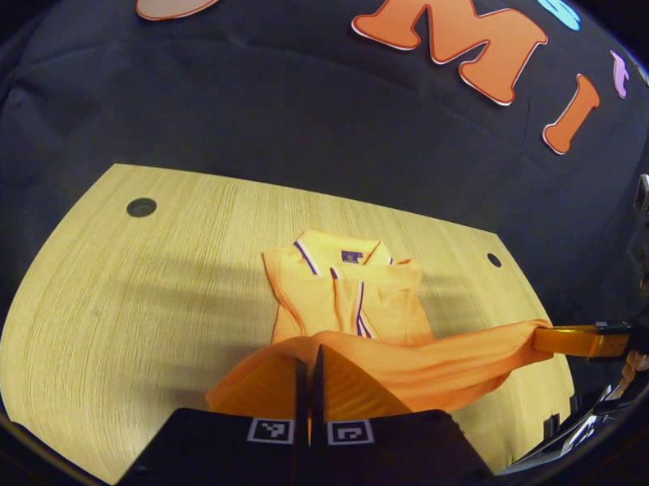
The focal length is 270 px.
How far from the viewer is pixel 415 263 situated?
1.503 ft

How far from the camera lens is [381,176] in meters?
0.57

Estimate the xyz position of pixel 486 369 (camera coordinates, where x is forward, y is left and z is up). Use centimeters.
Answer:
(20.9, -17.4, -15.2)

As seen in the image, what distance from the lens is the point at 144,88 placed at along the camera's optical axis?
1.111 ft

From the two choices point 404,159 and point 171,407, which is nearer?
point 171,407

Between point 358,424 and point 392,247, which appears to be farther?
point 392,247

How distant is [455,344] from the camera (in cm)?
21.1

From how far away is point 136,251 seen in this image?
0.32 metres

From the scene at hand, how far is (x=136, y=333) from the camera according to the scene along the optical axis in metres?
0.24

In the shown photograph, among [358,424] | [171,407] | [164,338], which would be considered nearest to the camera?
[358,424]

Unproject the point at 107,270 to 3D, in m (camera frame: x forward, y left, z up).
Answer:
(0.279, 0.307, -0.046)

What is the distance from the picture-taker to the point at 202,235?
0.40 metres

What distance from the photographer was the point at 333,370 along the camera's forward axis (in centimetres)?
11.6

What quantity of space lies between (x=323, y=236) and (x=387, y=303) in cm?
18.0

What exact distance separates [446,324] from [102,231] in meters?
0.61

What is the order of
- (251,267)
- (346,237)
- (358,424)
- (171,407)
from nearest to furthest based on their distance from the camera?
(358,424)
(171,407)
(251,267)
(346,237)

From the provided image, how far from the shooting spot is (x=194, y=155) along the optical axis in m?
0.48

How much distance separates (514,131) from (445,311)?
0.48m

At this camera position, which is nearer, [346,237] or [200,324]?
[200,324]

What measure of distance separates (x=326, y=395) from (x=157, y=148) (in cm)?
59.2

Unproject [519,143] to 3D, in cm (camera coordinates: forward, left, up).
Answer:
(46.0, -47.7, 26.7)

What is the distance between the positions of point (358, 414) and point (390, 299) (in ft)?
1.09

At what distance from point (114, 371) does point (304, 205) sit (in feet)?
1.60
